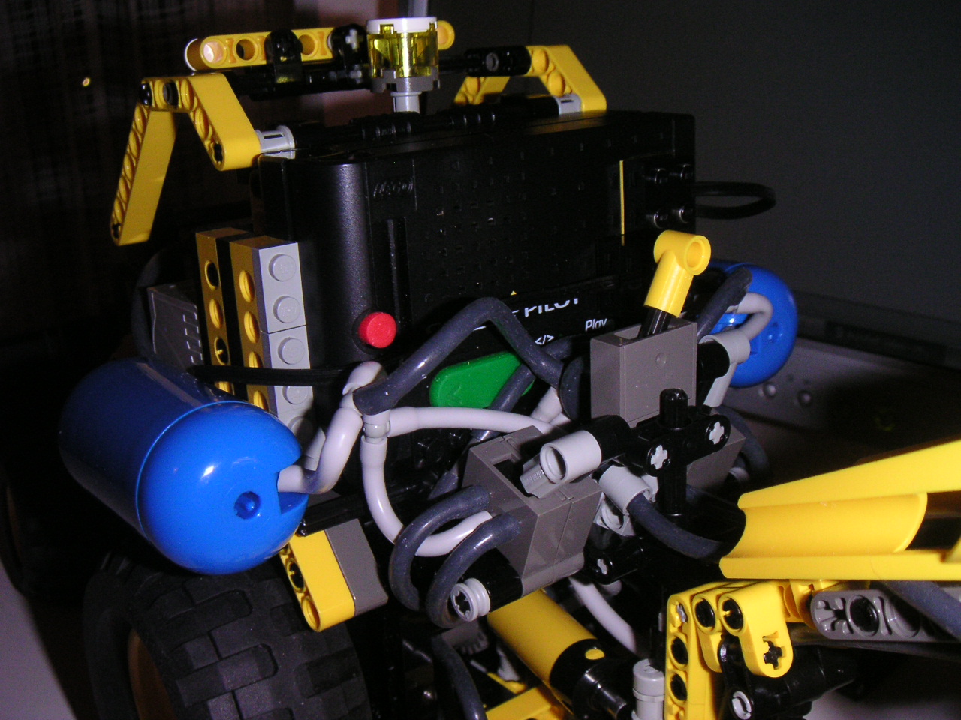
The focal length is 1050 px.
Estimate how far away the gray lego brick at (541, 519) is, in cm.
20.9
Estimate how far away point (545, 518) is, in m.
0.201
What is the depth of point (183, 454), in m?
0.192
